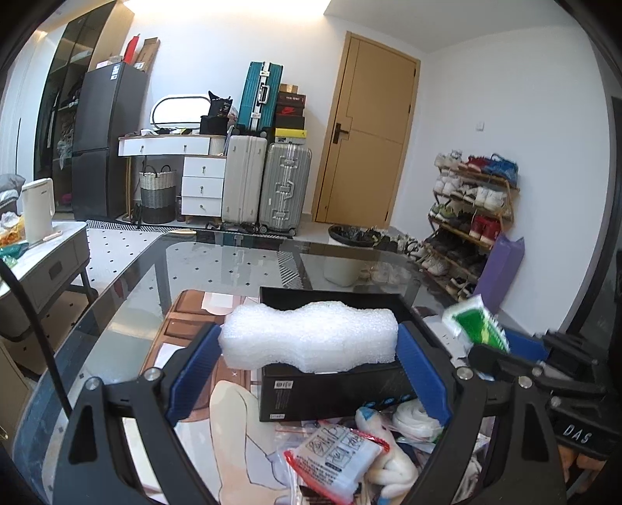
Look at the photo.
| more remote of the surface at [119, 230] and the surface at [369, 448] | the surface at [119, 230] |
| closer to viewer the surface at [374, 313] vs the surface at [187, 380] | the surface at [187, 380] |
| farthest of the surface at [312, 312] and the surface at [146, 272] | the surface at [146, 272] |
| range to the surface at [184, 135] | 147 centimeters |
| distance the surface at [119, 230] to the surface at [187, 380] | 205 centimeters |
| true distance the surface at [312, 312] to the surface at [146, 272] | 37 centimeters |
